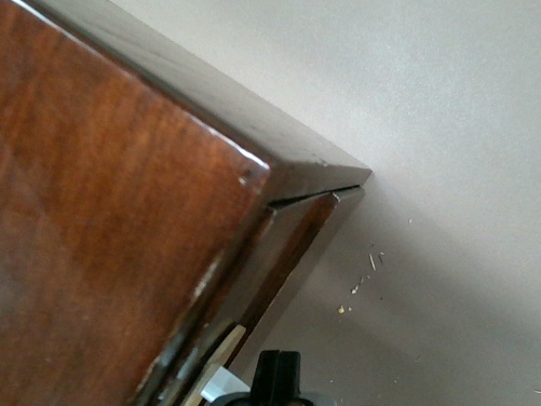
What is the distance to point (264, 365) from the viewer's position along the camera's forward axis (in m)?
0.14

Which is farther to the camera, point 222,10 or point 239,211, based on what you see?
point 222,10

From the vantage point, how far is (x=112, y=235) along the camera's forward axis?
0.345ft

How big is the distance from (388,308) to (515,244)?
0.314ft

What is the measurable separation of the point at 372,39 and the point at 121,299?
245 mm

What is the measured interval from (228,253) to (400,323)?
22.7 centimetres

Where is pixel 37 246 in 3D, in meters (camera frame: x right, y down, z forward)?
(-0.060, 0.011, 0.113)

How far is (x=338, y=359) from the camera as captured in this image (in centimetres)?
30.6

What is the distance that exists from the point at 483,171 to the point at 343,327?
14.7 cm

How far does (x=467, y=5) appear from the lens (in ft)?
0.86

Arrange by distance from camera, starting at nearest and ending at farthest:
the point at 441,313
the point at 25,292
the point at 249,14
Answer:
the point at 25,292 → the point at 441,313 → the point at 249,14

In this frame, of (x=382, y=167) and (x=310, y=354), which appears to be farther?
(x=310, y=354)

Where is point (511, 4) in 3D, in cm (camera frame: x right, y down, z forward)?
(15.0, -12.4, 25.3)

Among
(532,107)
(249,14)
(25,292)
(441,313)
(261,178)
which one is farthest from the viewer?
(249,14)

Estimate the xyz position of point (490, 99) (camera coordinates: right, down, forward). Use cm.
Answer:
(14.2, -6.7, 26.0)

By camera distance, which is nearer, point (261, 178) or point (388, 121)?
point (261, 178)

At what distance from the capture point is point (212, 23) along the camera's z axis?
0.32 metres

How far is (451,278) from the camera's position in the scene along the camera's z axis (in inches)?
10.88

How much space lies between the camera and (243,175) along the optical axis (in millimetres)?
94

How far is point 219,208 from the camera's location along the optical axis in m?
0.10

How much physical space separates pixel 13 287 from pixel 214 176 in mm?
66

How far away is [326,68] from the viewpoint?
0.959 feet

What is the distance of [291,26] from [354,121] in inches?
3.20
